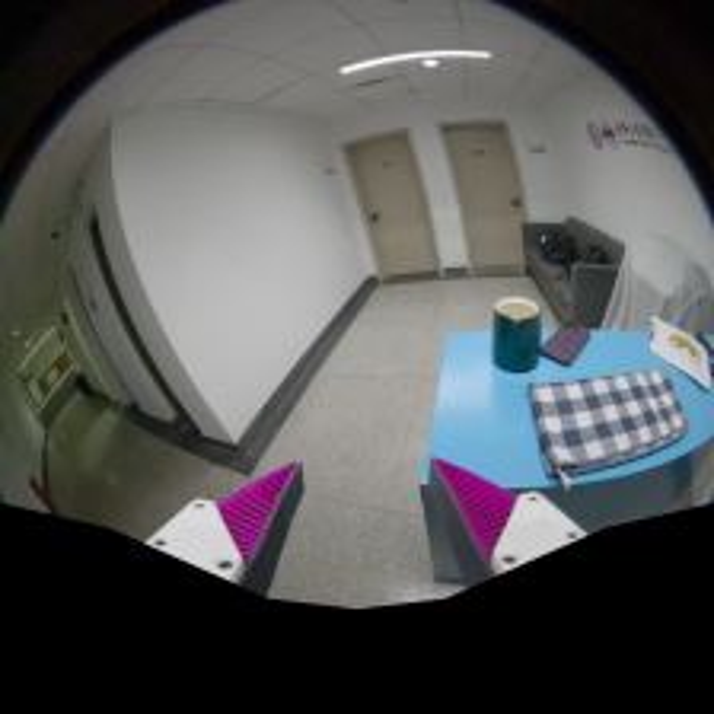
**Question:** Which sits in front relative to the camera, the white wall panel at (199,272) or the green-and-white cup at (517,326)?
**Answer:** green-and-white cup

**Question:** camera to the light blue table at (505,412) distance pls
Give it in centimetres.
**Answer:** 41.5

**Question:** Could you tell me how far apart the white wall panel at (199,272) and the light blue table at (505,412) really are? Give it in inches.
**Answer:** 67.4

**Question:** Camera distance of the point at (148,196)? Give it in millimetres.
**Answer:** 1010

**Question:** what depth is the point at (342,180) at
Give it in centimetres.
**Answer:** 324.8

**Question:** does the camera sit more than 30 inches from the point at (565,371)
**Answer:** No

